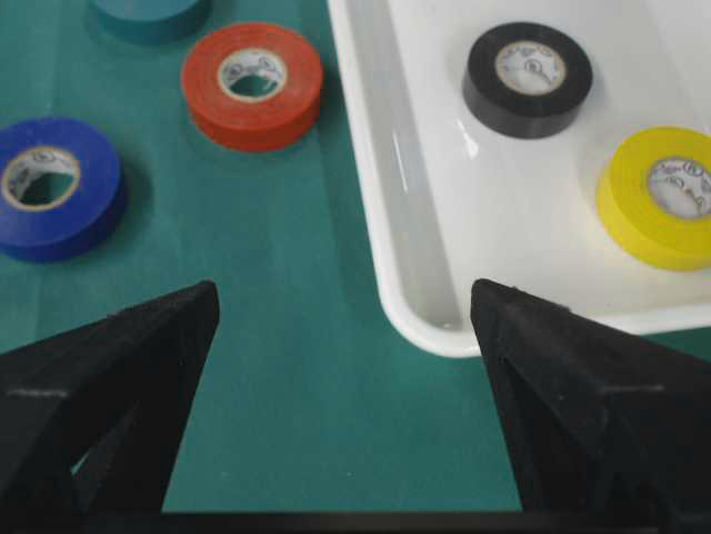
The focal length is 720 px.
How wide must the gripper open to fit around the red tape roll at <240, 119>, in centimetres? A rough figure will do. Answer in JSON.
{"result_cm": 7}

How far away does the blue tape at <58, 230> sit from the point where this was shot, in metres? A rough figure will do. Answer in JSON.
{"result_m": 0.33}

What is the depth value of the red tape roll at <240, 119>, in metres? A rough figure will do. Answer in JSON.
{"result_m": 0.36}

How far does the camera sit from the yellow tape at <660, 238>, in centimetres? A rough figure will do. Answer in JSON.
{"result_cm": 34}

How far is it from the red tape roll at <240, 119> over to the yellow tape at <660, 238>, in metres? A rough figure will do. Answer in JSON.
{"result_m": 0.21}

